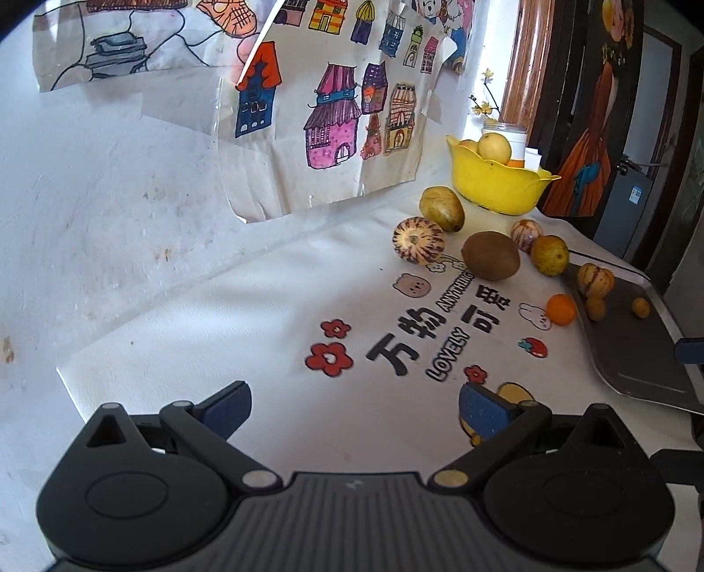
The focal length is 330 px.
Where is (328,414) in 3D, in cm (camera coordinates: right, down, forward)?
(-1.5, 6.3, 17.9)

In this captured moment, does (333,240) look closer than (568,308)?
No

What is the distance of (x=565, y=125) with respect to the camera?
0.677 m

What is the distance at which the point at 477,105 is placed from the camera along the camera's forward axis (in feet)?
1.615

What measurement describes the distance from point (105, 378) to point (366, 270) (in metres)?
0.239

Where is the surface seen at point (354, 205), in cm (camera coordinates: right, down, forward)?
(0.0, -12.3, 39.1)

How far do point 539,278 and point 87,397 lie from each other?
1.498 ft

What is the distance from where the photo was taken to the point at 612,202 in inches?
52.26

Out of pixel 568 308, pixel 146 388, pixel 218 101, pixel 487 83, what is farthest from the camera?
pixel 487 83

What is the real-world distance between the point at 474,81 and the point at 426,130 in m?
0.195

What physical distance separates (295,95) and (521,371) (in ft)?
0.962

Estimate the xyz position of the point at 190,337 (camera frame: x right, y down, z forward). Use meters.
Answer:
(-0.113, 0.023, 0.204)

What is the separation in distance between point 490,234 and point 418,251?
0.085 metres

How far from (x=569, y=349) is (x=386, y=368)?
0.183m

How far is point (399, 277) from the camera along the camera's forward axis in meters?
0.307

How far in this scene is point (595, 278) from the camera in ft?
1.027

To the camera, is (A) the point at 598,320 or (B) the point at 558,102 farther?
(B) the point at 558,102

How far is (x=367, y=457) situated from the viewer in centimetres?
16.0

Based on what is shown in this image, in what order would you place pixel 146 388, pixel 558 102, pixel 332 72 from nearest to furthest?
pixel 146 388
pixel 332 72
pixel 558 102

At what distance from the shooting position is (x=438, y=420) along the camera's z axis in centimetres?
18.5

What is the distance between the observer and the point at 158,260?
212 millimetres

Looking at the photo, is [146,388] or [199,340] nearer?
[146,388]

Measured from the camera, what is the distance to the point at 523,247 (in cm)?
40.4
